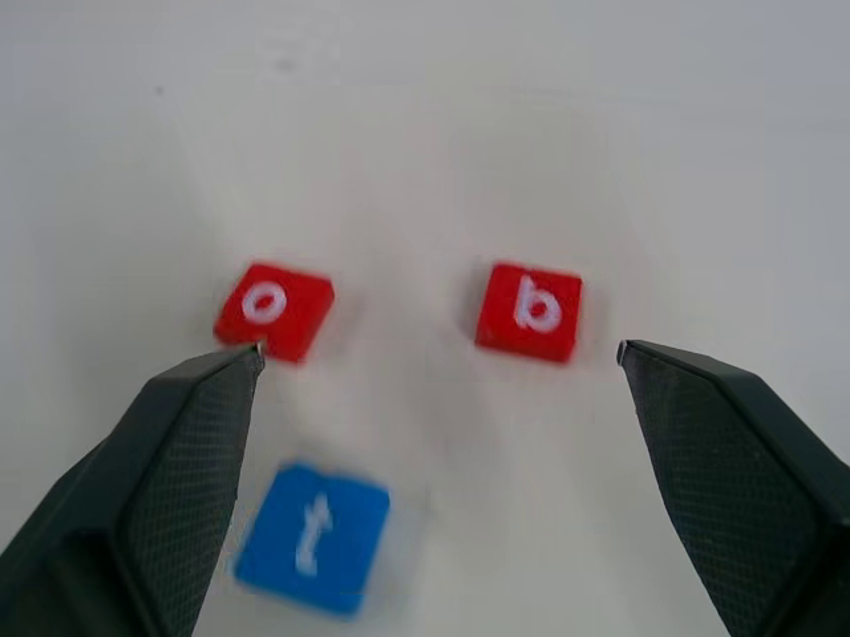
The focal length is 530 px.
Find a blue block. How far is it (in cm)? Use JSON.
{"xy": [311, 547], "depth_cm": 12.0}
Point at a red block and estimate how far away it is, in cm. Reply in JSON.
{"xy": [279, 305], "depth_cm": 16.3}
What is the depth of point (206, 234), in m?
0.20
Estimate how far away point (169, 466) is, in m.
0.07
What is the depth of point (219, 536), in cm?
8.2
